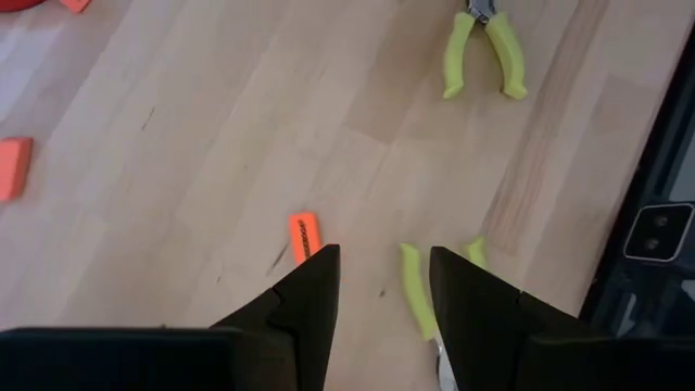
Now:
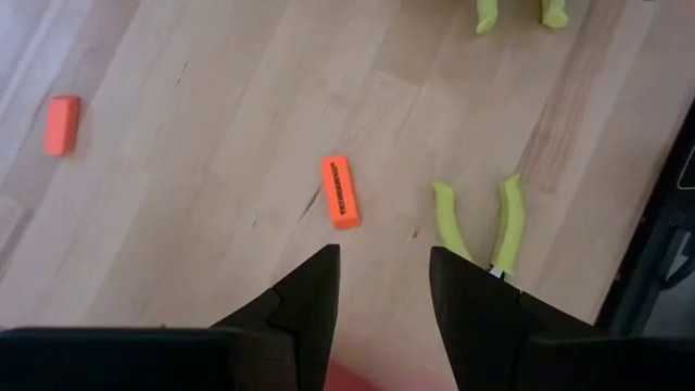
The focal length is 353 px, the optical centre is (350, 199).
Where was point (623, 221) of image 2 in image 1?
[577, 282]
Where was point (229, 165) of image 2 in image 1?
[194, 217]
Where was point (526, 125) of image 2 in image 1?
[489, 188]
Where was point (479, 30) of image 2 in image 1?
[446, 96]
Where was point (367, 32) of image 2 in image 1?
[339, 89]
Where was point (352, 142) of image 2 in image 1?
[321, 198]
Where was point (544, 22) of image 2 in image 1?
[505, 92]
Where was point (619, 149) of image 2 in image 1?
[573, 214]
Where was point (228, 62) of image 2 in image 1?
[197, 111]
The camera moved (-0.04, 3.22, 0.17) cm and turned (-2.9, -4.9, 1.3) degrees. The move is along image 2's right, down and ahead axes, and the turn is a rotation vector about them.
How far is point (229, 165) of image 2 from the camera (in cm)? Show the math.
Same point in image 1: (194, 217)
Lens distortion: small
With the camera's turn undone = (194, 217) rotated by (2.9, 4.9, -1.3) degrees = (229, 202)
Shift in y = 202 - 165 = 37 px
Pixels from centre = 202 - 199 = 3 px
Depth = (focal length × move down - pixels from centre × move ahead) / shift = (353 × 3.22 - 3 × 0.17) / 37 = (1136.66 - 0.51) / 37 = 1136.15 / 37 = 30.7 cm
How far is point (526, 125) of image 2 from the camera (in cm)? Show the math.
Same point in image 1: (489, 188)
Lens distortion: small
With the camera's turn undone = (489, 188) rotated by (2.9, 4.9, -1.3) degrees = (525, 166)
Shift in y = 166 - 125 = 41 px
Pixels from centre = 166 - 199 = -33 px
Depth = (focal length × move down - pixels from centre × move ahead) / shift = (353 × 3.22 - (-33) × 0.17) / 41 = (1136.66 - (-5.61)) / 41 = 1142.27 / 41 = 27.9 cm
